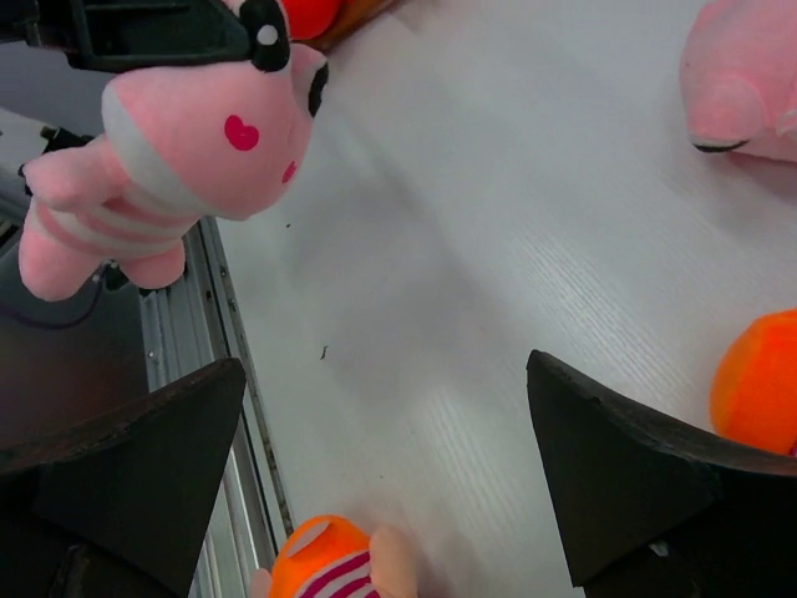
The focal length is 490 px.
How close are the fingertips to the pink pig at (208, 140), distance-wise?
0.146 meters
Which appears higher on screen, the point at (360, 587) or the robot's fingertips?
the robot's fingertips
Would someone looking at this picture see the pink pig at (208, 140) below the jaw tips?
no
